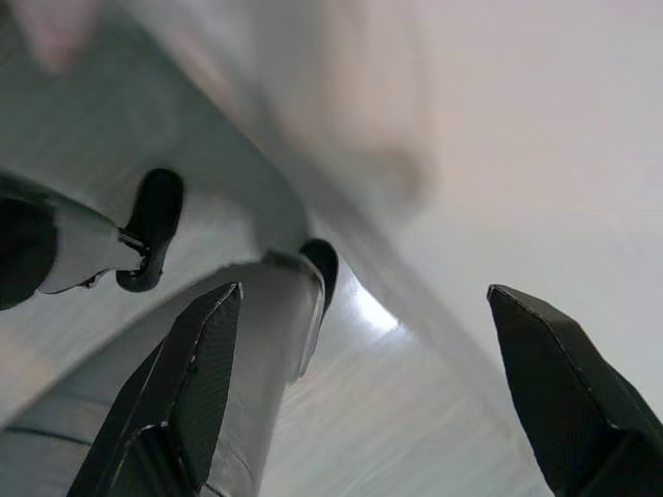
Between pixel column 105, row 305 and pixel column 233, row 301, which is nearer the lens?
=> Measured from the camera, the closer of pixel column 233, row 301 and pixel column 105, row 305 is pixel column 233, row 301.
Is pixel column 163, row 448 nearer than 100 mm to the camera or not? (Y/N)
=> Y.
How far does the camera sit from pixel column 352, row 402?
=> The picture puts pixel column 352, row 402 at a depth of 651 mm.
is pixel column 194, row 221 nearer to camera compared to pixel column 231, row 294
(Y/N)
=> N.
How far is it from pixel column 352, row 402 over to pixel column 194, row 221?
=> Going straight from pixel column 352, row 402 to pixel column 194, row 221 covers 366 mm.
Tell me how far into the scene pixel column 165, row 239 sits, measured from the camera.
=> The camera sees pixel column 165, row 239 at a depth of 629 mm.
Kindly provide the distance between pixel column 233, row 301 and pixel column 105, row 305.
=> distance from pixel column 233, row 301 to pixel column 105, row 305 is roughly 642 mm
